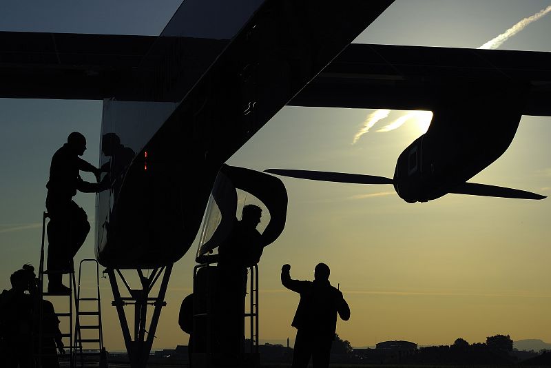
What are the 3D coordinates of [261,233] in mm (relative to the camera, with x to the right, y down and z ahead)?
(-162, 566, 8820)

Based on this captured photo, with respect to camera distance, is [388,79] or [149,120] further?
[388,79]

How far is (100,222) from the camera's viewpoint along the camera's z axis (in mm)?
15172

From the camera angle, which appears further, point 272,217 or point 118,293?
point 118,293

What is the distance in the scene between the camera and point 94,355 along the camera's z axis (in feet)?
38.3

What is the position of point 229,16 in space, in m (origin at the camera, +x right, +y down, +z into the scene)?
(-0.42, -1.54, 7.05)

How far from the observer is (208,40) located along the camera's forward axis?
7895mm

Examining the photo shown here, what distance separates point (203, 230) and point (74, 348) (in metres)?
2.53

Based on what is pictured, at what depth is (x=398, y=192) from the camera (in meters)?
15.8

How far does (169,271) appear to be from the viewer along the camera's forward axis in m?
13.9

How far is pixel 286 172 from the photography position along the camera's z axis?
16344mm

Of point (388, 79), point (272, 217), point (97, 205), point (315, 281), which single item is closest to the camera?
point (272, 217)

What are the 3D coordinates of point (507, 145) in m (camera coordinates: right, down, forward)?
(3.58, -0.59, 11.84)

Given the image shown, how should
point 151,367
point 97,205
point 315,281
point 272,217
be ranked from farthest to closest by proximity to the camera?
point 151,367 → point 97,205 → point 315,281 → point 272,217

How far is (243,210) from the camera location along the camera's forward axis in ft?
28.8

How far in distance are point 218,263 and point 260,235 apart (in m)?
0.60

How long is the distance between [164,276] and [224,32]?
7652mm

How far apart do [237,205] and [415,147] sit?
636 centimetres

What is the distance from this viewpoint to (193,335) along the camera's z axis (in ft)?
28.3

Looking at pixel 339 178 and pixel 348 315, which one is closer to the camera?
pixel 348 315

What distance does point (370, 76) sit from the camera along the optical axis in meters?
13.2

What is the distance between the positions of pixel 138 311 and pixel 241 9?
28.8 ft

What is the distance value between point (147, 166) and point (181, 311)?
2.05 meters
